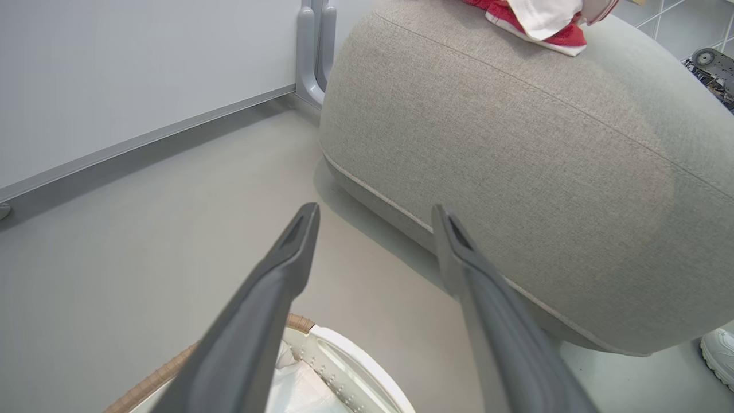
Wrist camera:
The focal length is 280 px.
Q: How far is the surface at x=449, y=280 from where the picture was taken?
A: Somewhere near 89 mm.
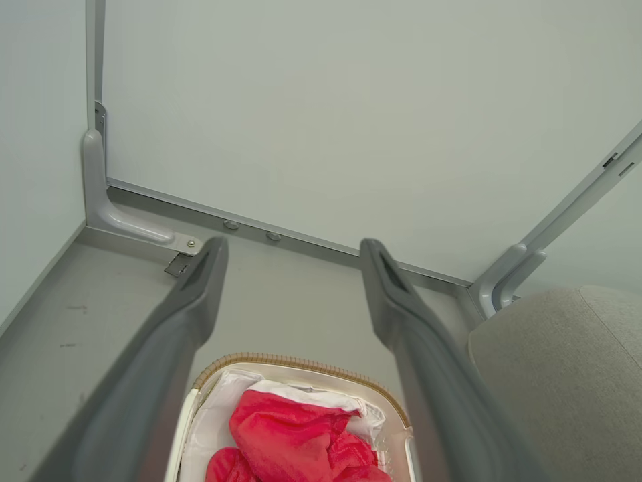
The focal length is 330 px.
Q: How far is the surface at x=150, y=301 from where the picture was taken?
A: Somewhere near 568 mm.
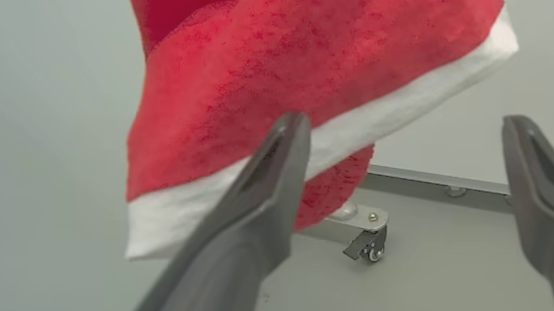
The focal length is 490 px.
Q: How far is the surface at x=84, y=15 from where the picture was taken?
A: Somewhere near 583 mm.
